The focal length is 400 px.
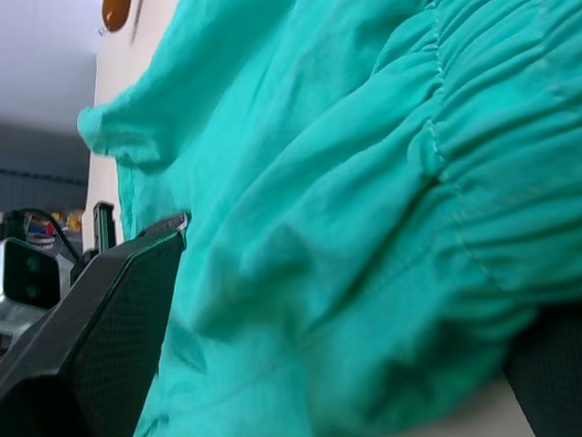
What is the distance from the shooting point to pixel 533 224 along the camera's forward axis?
2.28 inches

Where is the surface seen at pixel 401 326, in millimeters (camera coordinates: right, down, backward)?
(21, 20, -75)

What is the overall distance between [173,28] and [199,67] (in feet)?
0.07

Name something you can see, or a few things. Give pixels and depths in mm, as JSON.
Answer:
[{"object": "gathered waistband", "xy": [488, 171], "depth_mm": 60}]

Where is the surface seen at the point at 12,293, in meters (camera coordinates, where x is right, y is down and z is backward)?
(-0.149, 0.040, -0.220)

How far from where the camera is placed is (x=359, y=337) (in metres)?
0.08

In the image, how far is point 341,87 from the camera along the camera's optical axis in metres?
0.10

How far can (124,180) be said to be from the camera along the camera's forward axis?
0.988 feet

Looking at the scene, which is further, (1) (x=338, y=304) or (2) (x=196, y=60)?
(2) (x=196, y=60)

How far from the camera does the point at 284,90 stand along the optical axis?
11.4cm

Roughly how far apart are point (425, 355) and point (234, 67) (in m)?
0.16

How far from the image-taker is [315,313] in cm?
9.4

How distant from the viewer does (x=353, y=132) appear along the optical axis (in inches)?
3.29

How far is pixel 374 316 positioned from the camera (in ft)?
0.26

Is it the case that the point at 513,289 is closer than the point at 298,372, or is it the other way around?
the point at 513,289

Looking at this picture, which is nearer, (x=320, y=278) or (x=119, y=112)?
(x=320, y=278)

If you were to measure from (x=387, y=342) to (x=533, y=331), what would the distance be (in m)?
0.03

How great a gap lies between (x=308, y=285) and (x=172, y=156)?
182 mm
